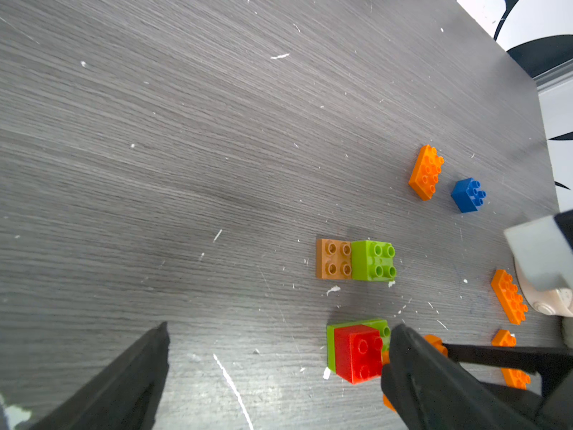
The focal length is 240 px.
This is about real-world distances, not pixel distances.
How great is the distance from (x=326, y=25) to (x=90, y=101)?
25.6 centimetres

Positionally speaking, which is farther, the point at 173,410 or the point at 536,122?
the point at 536,122

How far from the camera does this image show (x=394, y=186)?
0.940ft

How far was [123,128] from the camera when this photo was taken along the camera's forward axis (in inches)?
6.13

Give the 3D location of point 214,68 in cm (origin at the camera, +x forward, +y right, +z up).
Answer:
(19.6, -6.1, 11.6)

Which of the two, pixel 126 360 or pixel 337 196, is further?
pixel 337 196

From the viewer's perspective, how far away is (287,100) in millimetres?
229

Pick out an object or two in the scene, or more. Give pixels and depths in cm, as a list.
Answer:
- red brick [359,352]: 18.4 cm

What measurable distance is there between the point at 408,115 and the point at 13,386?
1.371 feet

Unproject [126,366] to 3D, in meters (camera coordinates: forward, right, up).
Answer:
(0.074, -0.050, -0.045)

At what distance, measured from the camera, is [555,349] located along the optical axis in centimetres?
15.4

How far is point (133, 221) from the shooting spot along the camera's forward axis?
15.0 centimetres

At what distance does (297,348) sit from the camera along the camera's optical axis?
0.193m

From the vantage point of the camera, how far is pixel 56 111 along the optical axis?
139 mm

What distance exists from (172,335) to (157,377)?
2.62 inches

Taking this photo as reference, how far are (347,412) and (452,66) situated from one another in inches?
19.85

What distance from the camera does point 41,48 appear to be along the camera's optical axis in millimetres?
139

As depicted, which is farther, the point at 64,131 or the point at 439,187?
the point at 439,187
